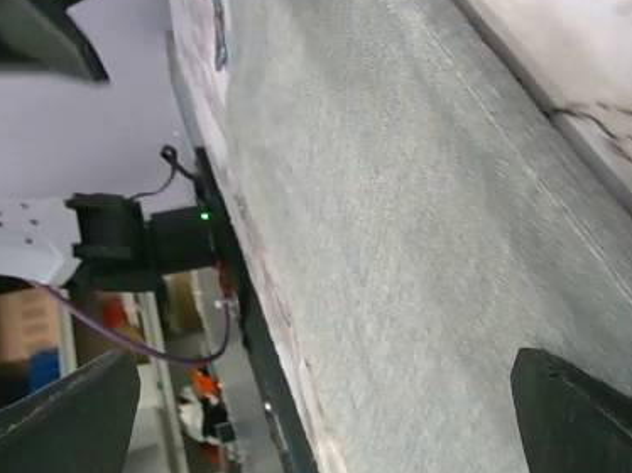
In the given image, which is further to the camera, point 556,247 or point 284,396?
point 284,396

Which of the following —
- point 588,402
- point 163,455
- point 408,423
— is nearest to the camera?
point 588,402

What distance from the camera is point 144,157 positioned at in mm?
941

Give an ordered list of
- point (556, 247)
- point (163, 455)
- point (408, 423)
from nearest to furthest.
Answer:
point (556, 247), point (408, 423), point (163, 455)

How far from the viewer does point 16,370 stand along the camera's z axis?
2.599m

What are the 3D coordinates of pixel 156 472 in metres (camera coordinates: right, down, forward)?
(-0.560, 0.827, 2.307)

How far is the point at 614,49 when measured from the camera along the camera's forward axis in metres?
0.106

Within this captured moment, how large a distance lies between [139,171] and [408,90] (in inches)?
32.29

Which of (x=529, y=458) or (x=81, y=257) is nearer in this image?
(x=529, y=458)

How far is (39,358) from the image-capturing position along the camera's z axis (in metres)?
2.611

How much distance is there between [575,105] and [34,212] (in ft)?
1.743

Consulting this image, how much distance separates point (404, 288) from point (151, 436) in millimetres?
2332

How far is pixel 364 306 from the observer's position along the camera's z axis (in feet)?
0.857

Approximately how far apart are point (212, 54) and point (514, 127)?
1.338ft

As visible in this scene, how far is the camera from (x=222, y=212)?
625 mm

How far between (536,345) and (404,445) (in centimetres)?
11.8

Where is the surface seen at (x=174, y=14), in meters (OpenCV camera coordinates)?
(-0.140, -0.221, 0.684)

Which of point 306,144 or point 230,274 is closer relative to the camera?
point 306,144

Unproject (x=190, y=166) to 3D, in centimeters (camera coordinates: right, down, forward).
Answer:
(-15.0, -8.3, 81.1)

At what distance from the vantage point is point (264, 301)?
0.506 m

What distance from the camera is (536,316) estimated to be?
139mm

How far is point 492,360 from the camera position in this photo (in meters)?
0.164

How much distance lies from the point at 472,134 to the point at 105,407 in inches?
3.84
